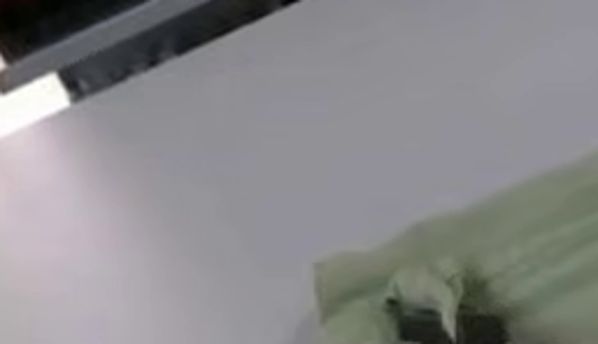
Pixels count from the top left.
Give me the depth of pixel (410, 235). Answer: 27.9 cm.
is pixel (522, 261) behind pixel (101, 43) depth-wise
Return a boolean. Answer: False
For this image, determine the depth of pixel (231, 303). Answer: 31.4 cm.
whether pixel (40, 68) is farther from the viewer than pixel (508, 10)
Return a boolean. Answer: True
Tell me the distance from the viewpoint to pixel (336, 201). Answer: 34.2 cm.
Straight-line distance, pixel (336, 201) to pixel (231, 303)? Answer: 6.5 cm.
